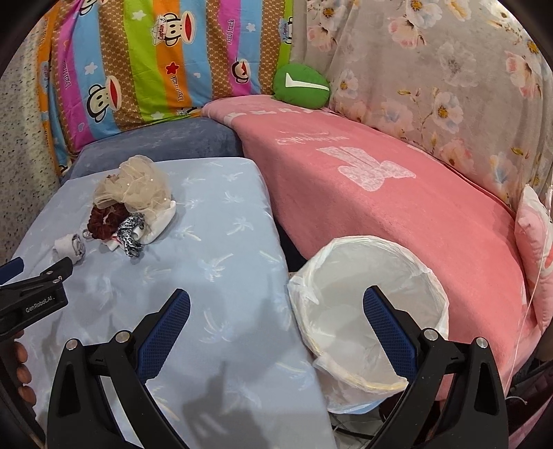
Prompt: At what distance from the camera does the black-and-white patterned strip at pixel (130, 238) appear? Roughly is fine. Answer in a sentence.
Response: I'd estimate 0.26 metres.

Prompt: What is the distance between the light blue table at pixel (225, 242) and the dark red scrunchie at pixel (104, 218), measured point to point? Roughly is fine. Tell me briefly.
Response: Best guess: 0.21 metres.

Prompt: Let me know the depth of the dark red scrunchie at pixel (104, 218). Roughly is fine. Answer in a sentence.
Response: It's about 0.26 metres away.

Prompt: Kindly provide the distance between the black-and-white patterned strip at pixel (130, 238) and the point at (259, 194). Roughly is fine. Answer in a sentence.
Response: It comes to 0.26 metres.

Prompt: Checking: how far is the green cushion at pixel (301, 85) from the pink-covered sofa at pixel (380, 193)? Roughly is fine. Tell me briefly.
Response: Straight line: 1.01 metres.

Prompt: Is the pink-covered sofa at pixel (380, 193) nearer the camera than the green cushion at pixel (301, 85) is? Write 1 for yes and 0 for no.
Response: 1

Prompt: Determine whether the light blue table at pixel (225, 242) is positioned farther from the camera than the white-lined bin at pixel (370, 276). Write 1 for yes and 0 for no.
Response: 0

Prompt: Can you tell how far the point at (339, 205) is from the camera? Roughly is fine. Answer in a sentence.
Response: The depth is 0.43 metres.

